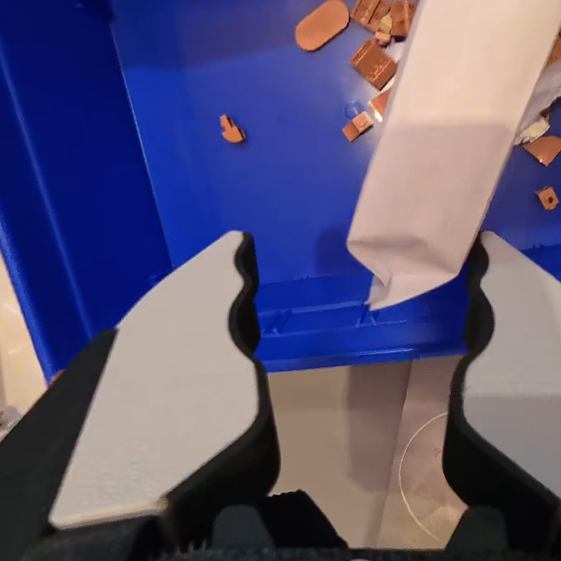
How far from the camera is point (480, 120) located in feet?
0.293

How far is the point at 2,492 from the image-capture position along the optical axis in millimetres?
71

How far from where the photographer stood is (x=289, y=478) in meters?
0.331

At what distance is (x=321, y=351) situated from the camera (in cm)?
19.3

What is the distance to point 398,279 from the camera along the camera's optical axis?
110 millimetres

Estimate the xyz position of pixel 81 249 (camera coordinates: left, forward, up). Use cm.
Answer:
(9.3, 25.1, 1.5)

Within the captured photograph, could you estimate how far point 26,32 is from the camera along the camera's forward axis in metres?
0.237

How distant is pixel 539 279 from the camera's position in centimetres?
9.4

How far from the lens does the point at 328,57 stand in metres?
0.252

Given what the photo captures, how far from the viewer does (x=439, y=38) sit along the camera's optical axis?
88mm
